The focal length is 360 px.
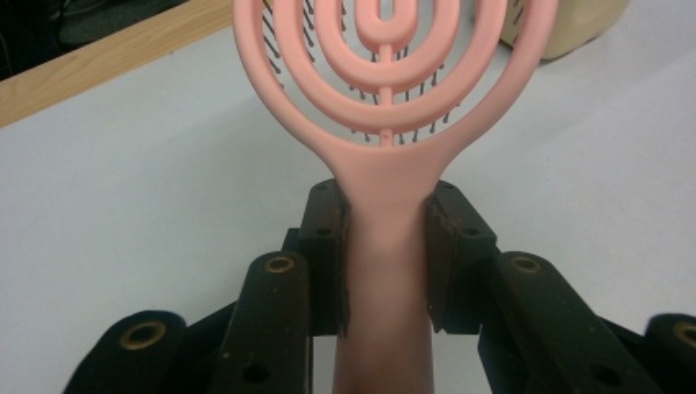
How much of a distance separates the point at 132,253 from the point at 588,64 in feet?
1.064

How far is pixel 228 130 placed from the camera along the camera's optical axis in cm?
24.9

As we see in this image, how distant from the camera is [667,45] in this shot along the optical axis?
0.813 feet

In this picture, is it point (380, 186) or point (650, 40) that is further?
point (650, 40)

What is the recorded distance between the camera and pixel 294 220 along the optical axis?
0.693ft

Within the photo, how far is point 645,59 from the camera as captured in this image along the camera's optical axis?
24.4cm

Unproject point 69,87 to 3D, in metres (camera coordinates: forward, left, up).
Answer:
(0.317, 0.250, 0.099)

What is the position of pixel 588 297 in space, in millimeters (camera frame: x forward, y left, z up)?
(176, -119, -50)

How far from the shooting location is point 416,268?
83 millimetres

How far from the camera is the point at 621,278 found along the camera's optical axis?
17.9 cm

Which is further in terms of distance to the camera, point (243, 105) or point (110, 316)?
point (243, 105)

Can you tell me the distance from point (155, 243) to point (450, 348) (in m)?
0.176

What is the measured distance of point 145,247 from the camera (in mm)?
213

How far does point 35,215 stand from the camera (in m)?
0.231

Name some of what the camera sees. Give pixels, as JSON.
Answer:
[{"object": "hairbrush handle", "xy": [386, 247]}]

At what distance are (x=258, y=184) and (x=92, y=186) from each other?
0.380 feet

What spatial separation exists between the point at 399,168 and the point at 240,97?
0.216m

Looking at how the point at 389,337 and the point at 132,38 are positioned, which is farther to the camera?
the point at 132,38
